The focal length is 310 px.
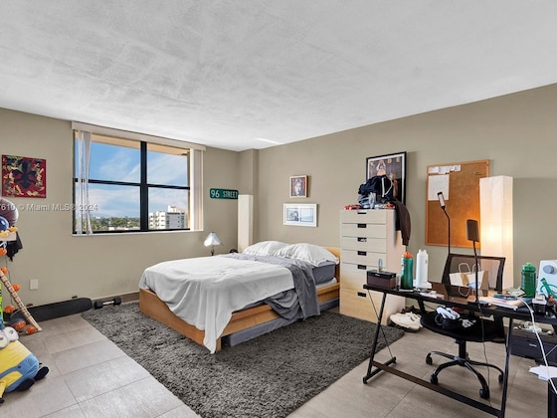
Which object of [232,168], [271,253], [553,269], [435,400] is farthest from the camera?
[232,168]

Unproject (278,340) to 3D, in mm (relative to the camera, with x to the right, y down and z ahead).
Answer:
(-2, 1290, 3026)

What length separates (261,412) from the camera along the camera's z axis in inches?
76.7

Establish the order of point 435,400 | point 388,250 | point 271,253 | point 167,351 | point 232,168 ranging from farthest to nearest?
point 232,168
point 271,253
point 388,250
point 167,351
point 435,400

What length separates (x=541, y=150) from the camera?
2.87 metres

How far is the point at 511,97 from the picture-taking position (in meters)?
3.04

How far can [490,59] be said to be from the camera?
7.77 ft

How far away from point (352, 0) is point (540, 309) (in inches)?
76.3

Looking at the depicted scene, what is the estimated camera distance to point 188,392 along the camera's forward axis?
2.18m

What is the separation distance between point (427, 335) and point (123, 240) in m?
4.15

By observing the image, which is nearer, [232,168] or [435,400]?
[435,400]

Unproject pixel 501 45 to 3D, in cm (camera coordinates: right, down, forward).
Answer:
(161, -118, 217)

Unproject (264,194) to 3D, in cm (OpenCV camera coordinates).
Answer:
(-26, -27, 573)

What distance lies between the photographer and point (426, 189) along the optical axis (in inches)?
143

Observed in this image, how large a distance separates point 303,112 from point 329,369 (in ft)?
9.03

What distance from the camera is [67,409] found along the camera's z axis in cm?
205

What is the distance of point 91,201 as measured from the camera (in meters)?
4.40

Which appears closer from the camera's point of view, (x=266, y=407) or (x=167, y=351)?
(x=266, y=407)

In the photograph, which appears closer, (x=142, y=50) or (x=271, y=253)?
(x=142, y=50)

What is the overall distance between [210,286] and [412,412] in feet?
6.08

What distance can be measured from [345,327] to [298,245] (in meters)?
1.37

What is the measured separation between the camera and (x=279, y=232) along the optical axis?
5.41m

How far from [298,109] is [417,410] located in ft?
9.95
